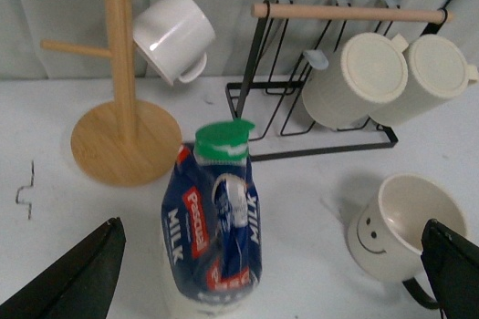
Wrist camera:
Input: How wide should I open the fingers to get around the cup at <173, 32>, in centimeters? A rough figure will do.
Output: 7 cm
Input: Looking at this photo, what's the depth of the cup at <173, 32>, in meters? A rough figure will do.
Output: 0.34 m
